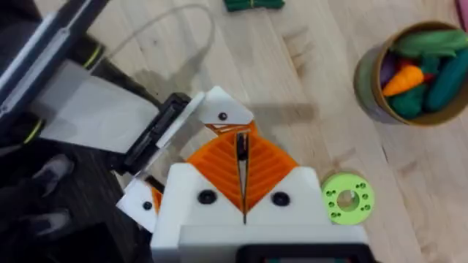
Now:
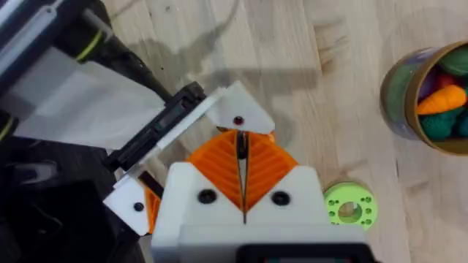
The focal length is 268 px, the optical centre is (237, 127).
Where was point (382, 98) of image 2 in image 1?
[356, 91]
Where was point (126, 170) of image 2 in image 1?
[134, 175]
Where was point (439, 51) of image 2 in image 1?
[389, 38]
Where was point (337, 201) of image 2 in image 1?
[334, 191]
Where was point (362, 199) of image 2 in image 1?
[357, 186]
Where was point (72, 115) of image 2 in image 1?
[83, 122]
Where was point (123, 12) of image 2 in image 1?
[118, 51]
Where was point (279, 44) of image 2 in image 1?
[256, 57]
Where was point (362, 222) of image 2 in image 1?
[361, 208]
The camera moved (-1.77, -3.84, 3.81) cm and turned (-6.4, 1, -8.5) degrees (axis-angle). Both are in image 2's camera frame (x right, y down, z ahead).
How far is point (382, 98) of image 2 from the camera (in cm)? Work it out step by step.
Match in image 1: (356, 91)
Lens distortion: small
Without the rotation = (356, 91) rotated by (6.4, -1, 8.5) degrees = (359, 78)
Shift in x = 359 − 382 = -23 px
Pixels from centre = 359 − 237 = 122 px
Depth = (focal length × move right − pixels from centre × move ahead) ÷ shift = (268 × (-1.77) − 122 × 3.81) ÷ (-23) = (-474.36 − 464.82) ÷ (-23) = -939.18 ÷ (-23) = 40.8 cm
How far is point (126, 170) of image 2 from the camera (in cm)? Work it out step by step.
Match in image 1: (134, 175)
Lens distortion: small
Without the rotation = (134, 175) rotated by (6.4, -1, 8.5) degrees = (126, 129)
Shift in y = 129 − 170 = -41 px
Pixels from centre = 129 − 127 = 2 px
Depth = (focal length × move down − pixels from centre × move ahead) ÷ shift = (268 × (-3.84) − 2 × 3.81) ÷ (-41) = (-1029.12 − 7.62) ÷ (-41) = -1036.74 ÷ (-41) = 25.3 cm
